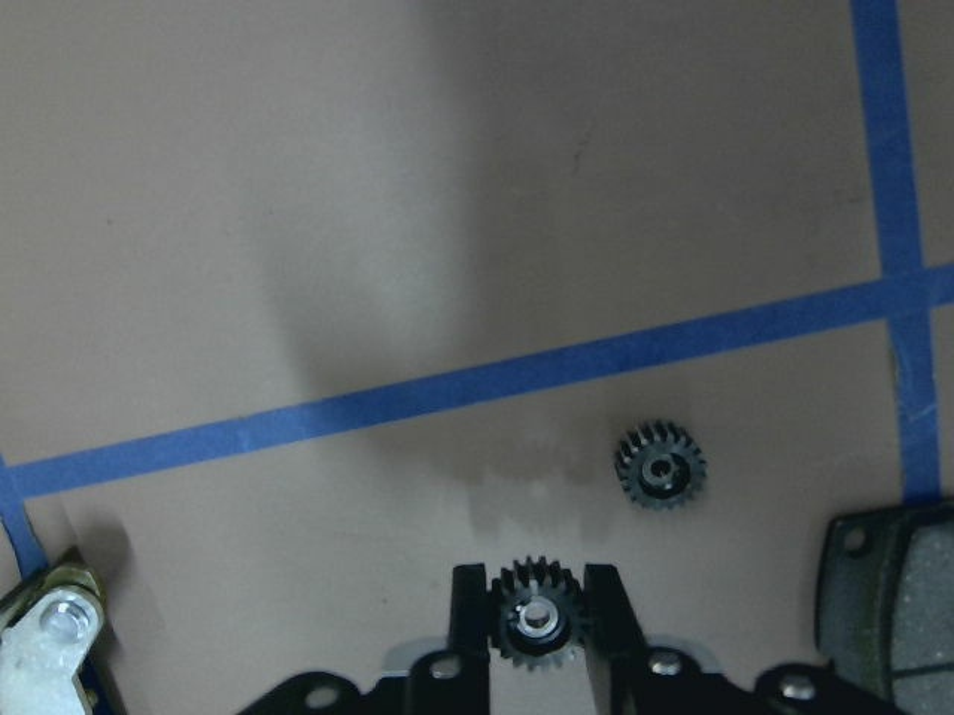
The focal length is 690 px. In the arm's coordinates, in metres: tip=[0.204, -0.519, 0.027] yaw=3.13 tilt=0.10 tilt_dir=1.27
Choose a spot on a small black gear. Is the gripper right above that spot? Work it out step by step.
Small black gear: at (661, 465)
Spot straight below the gripper: (534, 607)
Error right in the picture: about 0.034 m
Error up in the picture: about 0.025 m
Picture right, in the arm's axes = (cos(yaw), sin(yaw)) = (cos(3.13), sin(3.13)) = (-1.000, 0.012)
Picture up, in the arm's axes = (-sin(yaw), cos(yaw)) = (-0.012, -1.000)
Move = error right * picture right + error up * picture up = 0.034 * (-1.000, 0.012) + 0.025 * (-0.012, -1.000) = (-0.034, -0.025) m
New position = tip + move = (0.204, -0.519) + (-0.034, -0.025) = (0.170, -0.544) m
Distance to move = sqrt((-0.034)^2 + (-0.025)^2) = 0.042 m
Lined up (within 0.02 m)? 0.042 >= 0.02, so no
